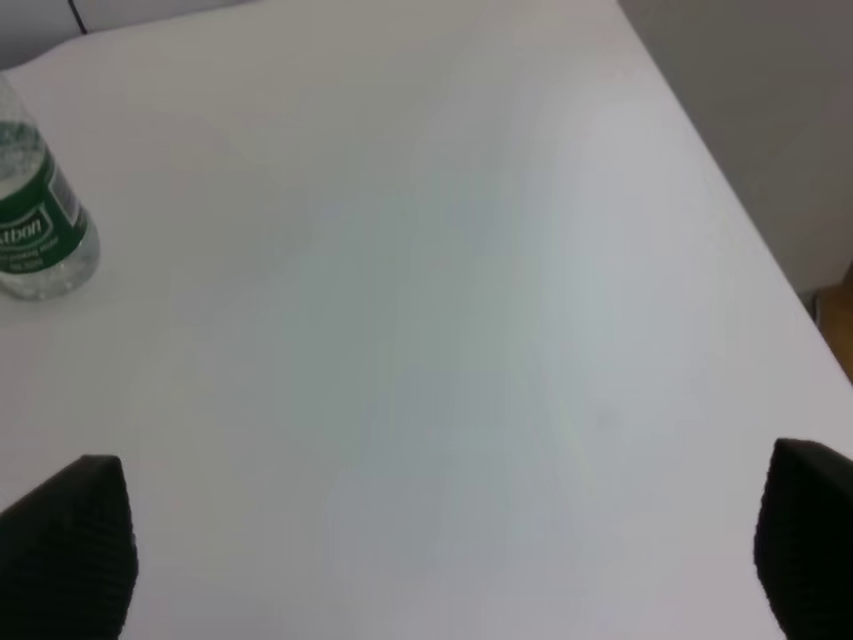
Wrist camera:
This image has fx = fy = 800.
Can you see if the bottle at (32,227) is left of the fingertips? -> yes
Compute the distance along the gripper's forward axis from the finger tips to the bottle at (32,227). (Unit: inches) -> about 12.4 inches
